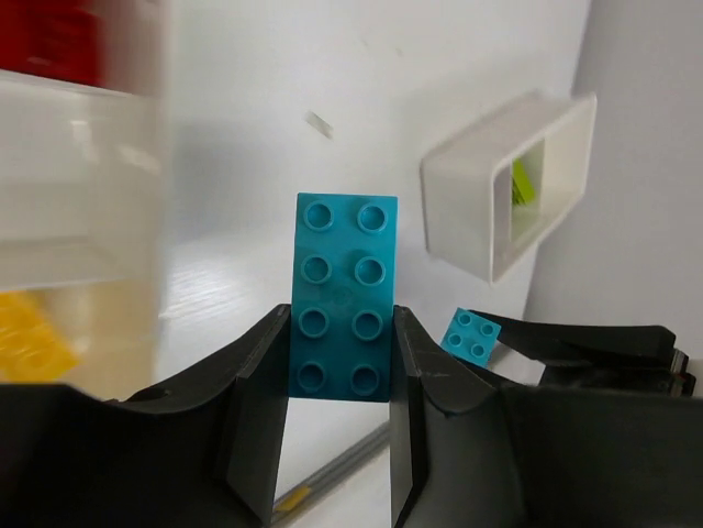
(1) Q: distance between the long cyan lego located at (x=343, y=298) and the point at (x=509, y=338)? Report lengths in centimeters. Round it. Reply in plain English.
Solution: The estimated distance from the point at (x=509, y=338) to the long cyan lego located at (x=343, y=298) is 21 cm.
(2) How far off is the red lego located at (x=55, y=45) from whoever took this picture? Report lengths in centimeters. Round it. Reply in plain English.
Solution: Judging by eye, the red lego located at (x=55, y=45) is 19 cm from the camera.
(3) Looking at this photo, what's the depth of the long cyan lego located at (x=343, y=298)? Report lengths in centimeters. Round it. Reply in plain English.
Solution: Measured from the camera, the long cyan lego located at (x=343, y=298) is 13 cm away.
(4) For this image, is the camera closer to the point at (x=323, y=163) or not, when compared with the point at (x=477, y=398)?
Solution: no
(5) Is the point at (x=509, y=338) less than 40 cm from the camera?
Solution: yes
